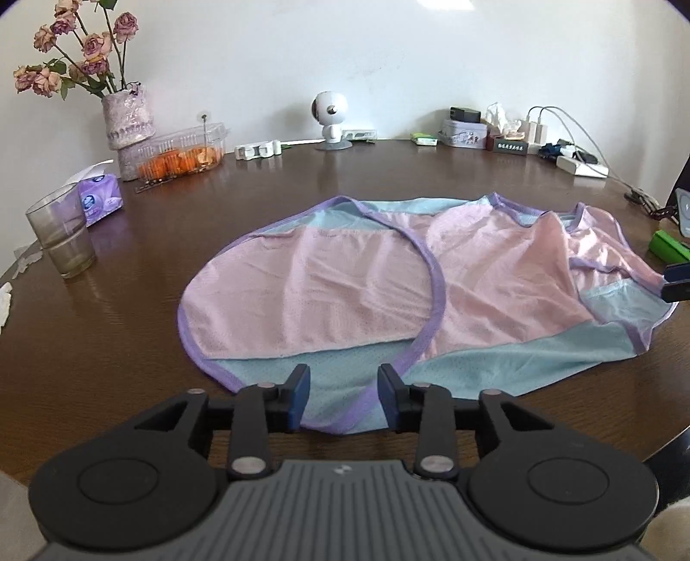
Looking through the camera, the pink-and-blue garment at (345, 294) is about 26.5 cm away.
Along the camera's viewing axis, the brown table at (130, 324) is 24.9 cm out.
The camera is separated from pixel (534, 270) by 28.4 cm.
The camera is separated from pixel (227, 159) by 66.7 cm.
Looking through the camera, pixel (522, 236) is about 33.2 cm away.
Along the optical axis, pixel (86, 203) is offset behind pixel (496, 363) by 21.7 cm.
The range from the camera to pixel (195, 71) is 60.8 cm.
